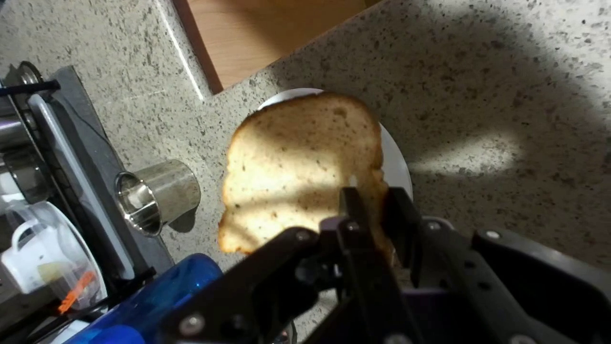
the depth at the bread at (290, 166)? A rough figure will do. 175 millimeters
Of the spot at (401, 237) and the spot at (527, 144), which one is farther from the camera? the spot at (527, 144)
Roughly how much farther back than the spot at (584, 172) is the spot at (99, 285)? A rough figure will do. 355 millimeters
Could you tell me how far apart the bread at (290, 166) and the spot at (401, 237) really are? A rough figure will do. 65 millimeters
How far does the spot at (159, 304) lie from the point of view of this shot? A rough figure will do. 512 millimeters
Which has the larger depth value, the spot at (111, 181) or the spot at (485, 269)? the spot at (111, 181)
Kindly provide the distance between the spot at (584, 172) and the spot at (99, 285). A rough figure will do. 725 millimeters
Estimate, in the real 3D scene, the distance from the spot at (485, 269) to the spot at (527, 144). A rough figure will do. 245 millimeters
